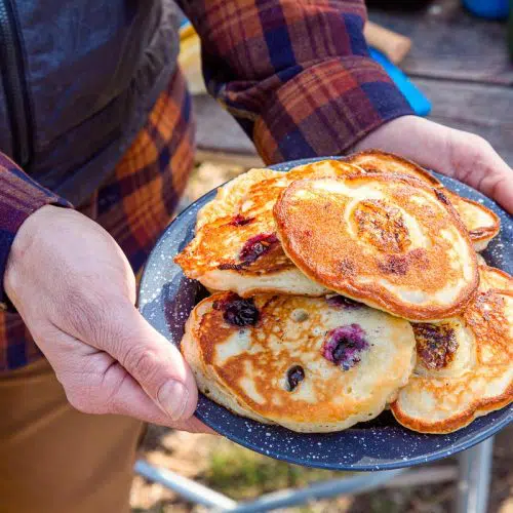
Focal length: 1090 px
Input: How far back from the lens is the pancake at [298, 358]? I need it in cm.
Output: 52.5 centimetres
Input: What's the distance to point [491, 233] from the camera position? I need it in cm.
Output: 56.7 centimetres
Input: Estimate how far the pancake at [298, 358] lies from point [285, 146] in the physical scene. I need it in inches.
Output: 7.3 inches
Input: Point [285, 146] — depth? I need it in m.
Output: 0.668 metres
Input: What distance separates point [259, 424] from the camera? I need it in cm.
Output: 51.4 centimetres
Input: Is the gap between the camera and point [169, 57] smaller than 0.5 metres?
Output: No
